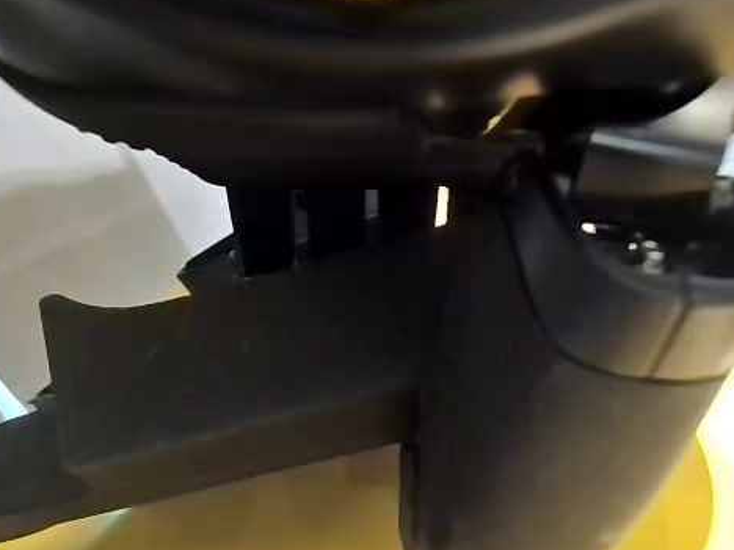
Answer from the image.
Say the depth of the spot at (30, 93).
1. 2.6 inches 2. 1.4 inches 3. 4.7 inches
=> 1
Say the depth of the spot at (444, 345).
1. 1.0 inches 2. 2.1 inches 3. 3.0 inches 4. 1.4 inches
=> 3
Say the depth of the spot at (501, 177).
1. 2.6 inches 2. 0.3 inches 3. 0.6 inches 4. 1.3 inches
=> 1
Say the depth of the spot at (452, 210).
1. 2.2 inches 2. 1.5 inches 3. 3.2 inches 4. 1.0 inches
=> 3
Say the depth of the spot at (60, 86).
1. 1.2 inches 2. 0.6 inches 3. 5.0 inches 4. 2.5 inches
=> 4
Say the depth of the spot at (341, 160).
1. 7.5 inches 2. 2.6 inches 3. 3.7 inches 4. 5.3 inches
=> 2
